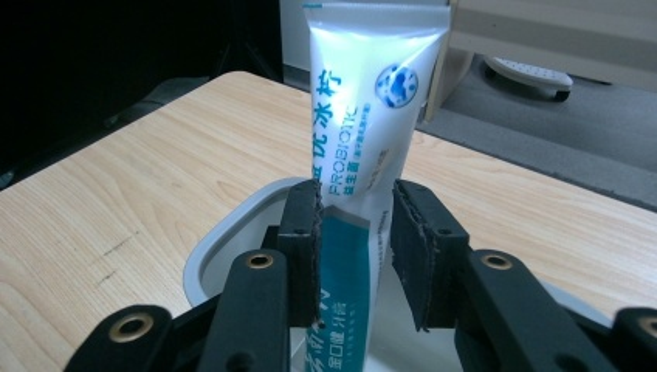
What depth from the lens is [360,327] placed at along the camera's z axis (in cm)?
11.4

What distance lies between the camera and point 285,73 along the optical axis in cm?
169.5

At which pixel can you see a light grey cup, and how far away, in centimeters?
(225, 239), 14.2 centimeters

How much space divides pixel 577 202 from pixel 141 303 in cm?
36.9

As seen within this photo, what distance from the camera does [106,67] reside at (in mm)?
1226

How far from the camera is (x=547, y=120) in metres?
1.417

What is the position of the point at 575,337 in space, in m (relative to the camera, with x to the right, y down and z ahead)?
(0.037, 0.023, 0.050)

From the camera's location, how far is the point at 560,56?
3.416 ft

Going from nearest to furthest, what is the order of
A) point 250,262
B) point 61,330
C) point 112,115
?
1. point 250,262
2. point 61,330
3. point 112,115

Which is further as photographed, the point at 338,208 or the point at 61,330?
the point at 61,330

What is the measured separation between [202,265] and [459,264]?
0.096 meters

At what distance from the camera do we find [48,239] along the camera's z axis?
27.4 cm

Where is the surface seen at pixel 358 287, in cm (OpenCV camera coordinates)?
(1.0, 3.2, 10.5)

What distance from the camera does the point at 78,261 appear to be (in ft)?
0.855

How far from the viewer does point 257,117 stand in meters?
0.402

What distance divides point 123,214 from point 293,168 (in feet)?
0.517

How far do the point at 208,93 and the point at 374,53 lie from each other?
0.410m

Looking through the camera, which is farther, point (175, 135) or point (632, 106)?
point (632, 106)
